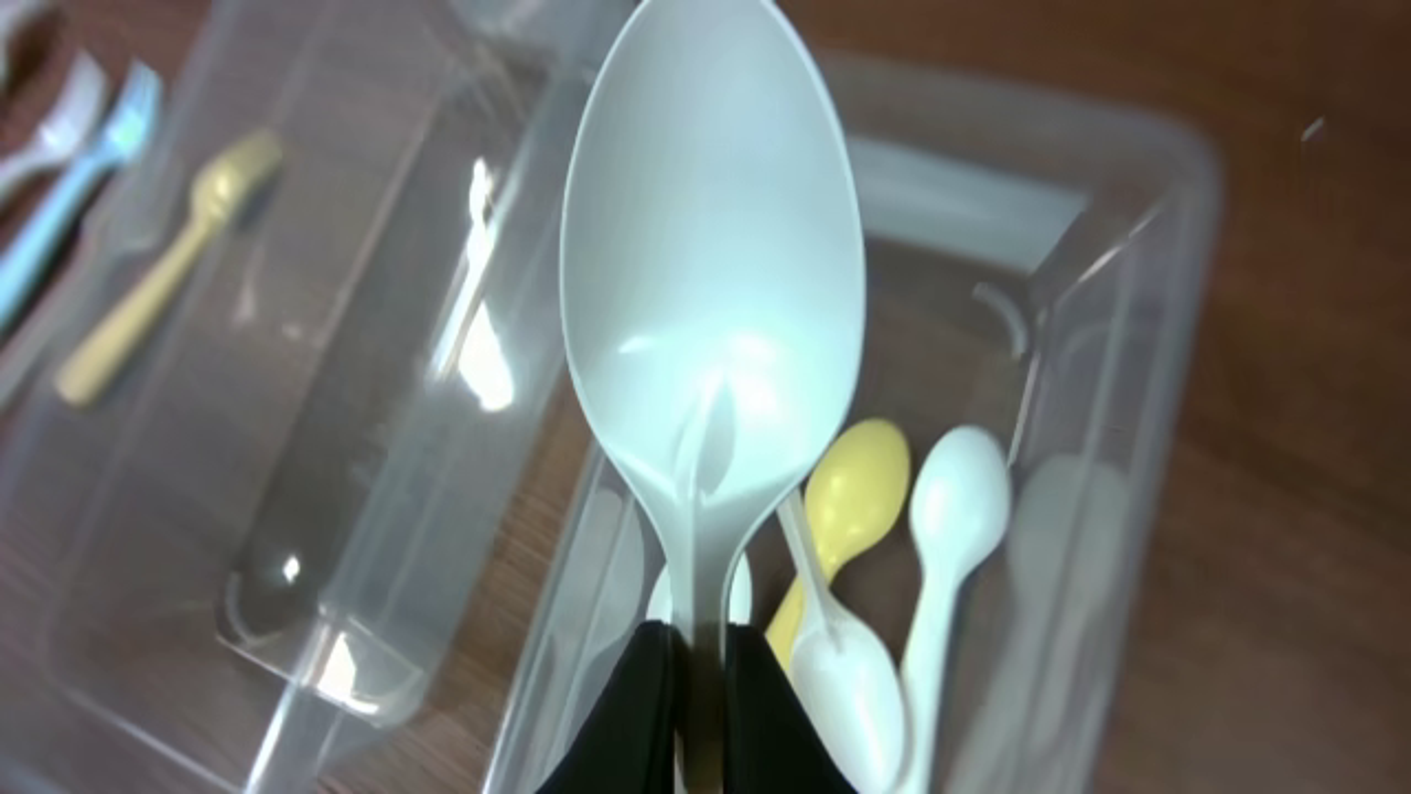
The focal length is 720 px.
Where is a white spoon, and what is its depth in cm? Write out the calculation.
Pixel: (841, 671)
Edges: (792, 664), (867, 627)
Apparent size = √((867 - 792)² + (664 - 627)²) = 84 px
Physical size ≈ 2.9 cm
Depth = focal length × physical size / apparent size = 720 × 2.9 / 84 = 24.9 cm
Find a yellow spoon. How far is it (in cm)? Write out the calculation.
Pixel: (243, 166)
Edges: (62, 395), (268, 133)
Apparent size = √((268 - 62)² + (395 - 133)²) = 333 px
Physical size ≈ 15.8 cm
Depth = focal length × physical size / apparent size = 720 × 15.8 / 333 = 34.2 cm
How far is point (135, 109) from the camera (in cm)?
35.7
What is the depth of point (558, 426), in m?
0.294
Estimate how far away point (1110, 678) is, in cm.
24.6
